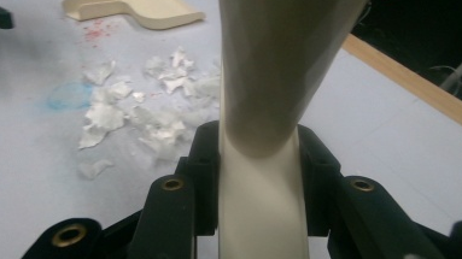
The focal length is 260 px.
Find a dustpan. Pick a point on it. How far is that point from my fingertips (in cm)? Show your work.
Where the fingertips would meet: pixel (251, 156), depth: about 11.2 cm
Dustpan: pixel (157, 9), depth: about 43.1 cm
Ahead = object depth - fingertip depth = 43.1 - 11.2 = 31.9 cm
Right of the fingertips: about -13.0 cm
Down from the fingertips: about -22.0 cm
Distance = sqrt(ahead^2 + right^2 + down^2) = sqrt(31.9^2 + (-13.0)^2 + (-22.0)^2) = 40.9 cm
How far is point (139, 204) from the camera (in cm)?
21.8
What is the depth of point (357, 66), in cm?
39.7
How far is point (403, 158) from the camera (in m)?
0.289
